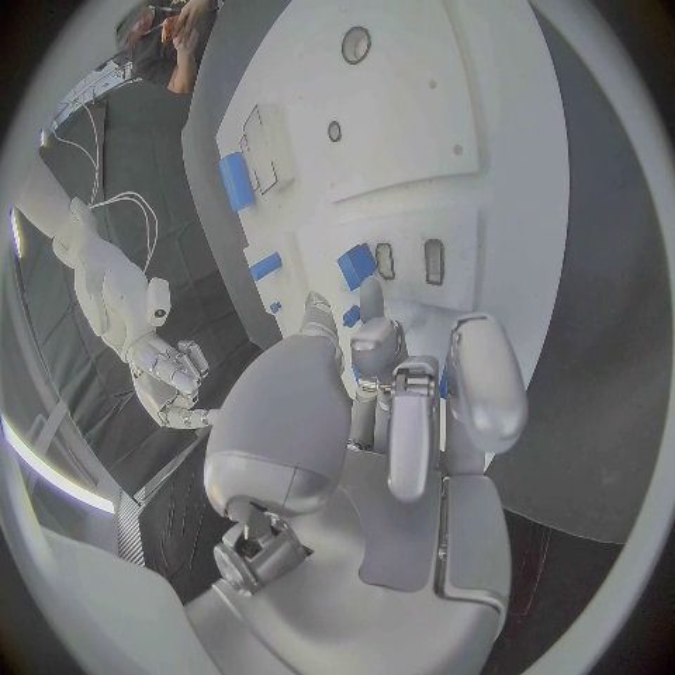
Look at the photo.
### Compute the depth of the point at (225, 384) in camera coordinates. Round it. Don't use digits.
One hundred fifteen centimetres.

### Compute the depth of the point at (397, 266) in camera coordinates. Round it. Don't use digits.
Thirteen centimetres.

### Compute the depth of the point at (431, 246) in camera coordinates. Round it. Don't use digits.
Ten centimetres.

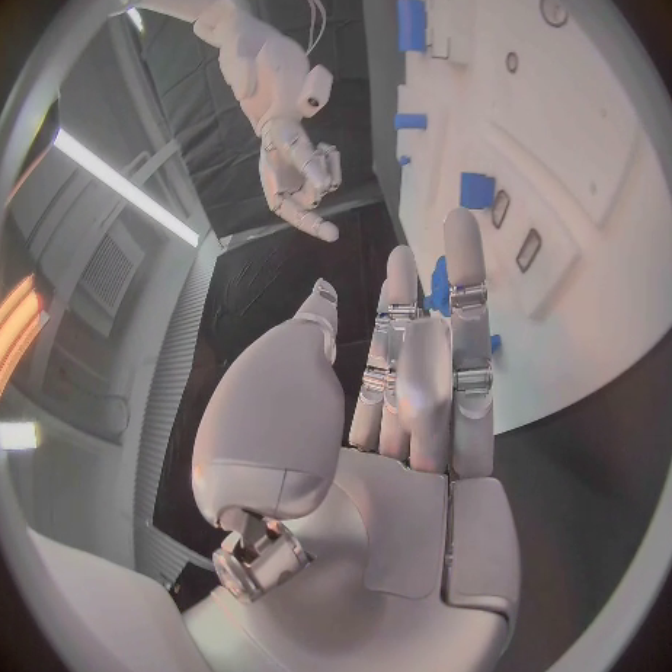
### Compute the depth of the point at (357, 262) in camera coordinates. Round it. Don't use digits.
Ninety-six centimetres.

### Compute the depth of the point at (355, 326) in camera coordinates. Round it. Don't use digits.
Eighty-four centimetres.

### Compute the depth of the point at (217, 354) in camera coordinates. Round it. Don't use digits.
Ninety-eight centimetres.

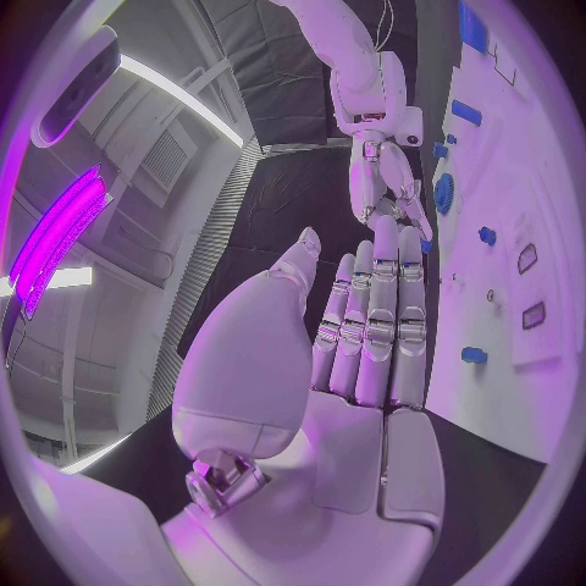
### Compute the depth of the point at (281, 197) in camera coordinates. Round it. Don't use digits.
One hundred five centimetres.

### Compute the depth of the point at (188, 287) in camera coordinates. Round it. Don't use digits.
One hundred twenty-nine centimetres.

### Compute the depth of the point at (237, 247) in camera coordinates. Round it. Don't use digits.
One hundred eleven centimetres.

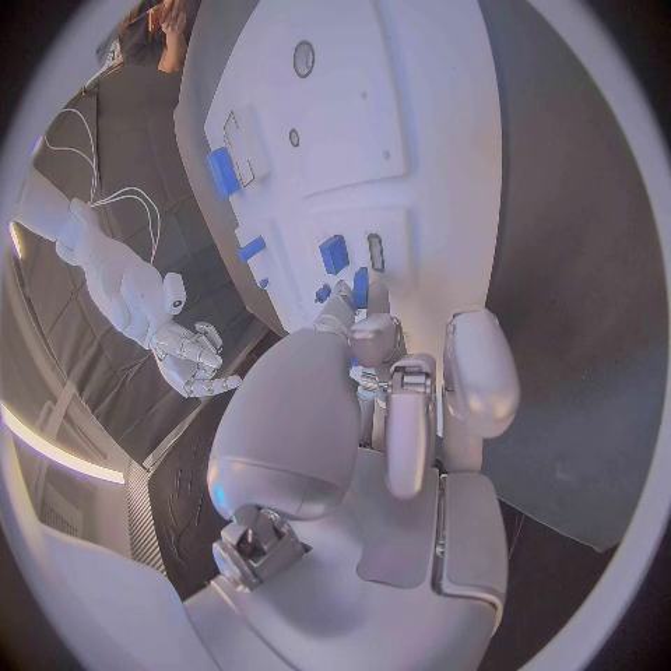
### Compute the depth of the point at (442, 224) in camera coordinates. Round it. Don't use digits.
Nine centimetres.

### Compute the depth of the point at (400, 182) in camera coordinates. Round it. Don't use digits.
Ten centimetres.

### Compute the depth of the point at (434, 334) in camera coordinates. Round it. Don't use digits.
Fourteen centimetres.

